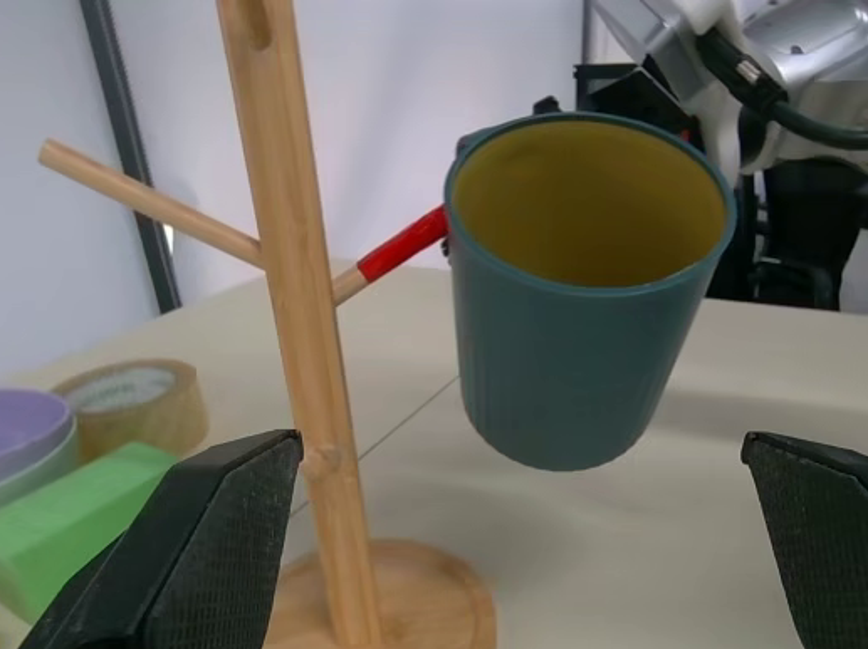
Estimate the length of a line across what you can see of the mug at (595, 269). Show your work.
Real size: about 12.2 cm
Endpoints: (582, 113), (611, 459)
Size in the image = sqrt((611 - 582)^2 + (459 - 113)^2) = 347 px
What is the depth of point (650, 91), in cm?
26.3
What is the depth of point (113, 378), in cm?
49.5
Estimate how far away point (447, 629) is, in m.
0.302
